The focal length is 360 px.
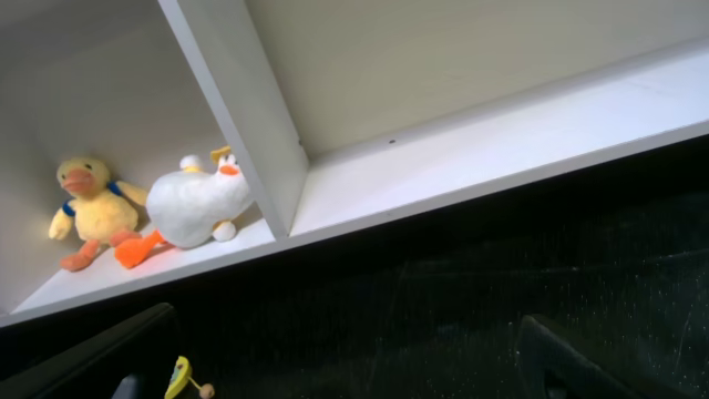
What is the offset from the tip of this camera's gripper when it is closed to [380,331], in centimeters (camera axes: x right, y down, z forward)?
(2.0, 7.5, 19.4)

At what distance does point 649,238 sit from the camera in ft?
0.919

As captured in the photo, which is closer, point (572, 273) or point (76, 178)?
point (572, 273)

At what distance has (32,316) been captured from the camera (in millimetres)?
350

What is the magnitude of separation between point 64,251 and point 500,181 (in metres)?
0.479

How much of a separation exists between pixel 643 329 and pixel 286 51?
39.2 centimetres

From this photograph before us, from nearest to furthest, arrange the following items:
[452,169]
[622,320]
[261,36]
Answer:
[622,320] < [452,169] < [261,36]

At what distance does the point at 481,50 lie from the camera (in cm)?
40.2

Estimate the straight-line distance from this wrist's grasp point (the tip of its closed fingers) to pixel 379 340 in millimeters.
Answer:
205

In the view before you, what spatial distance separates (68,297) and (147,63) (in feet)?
0.834

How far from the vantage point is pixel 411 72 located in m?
0.411

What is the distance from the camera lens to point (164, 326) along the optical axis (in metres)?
0.087

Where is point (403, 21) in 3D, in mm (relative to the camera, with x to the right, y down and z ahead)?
(52, -194, 383)

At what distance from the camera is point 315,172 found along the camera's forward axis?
417 mm

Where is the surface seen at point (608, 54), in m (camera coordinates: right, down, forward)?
(0.290, -0.170, 0.409)

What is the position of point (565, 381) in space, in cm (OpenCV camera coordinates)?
(4.5, 3.8, 7.6)

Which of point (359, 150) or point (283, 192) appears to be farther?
point (359, 150)

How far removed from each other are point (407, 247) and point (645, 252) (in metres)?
0.193

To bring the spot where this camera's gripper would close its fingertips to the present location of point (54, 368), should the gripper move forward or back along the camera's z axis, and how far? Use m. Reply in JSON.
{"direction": "back", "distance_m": 0.038}

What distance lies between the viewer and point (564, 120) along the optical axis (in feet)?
1.074

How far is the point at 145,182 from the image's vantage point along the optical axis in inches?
17.89

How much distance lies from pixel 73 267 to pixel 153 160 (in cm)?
14.6

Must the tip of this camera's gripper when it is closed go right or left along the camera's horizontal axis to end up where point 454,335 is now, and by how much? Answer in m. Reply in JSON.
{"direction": "right", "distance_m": 0.073}

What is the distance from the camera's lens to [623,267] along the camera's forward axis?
268 millimetres

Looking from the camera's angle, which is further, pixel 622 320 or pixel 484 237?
pixel 484 237

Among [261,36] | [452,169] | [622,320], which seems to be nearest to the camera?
[622,320]

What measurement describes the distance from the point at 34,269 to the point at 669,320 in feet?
1.854
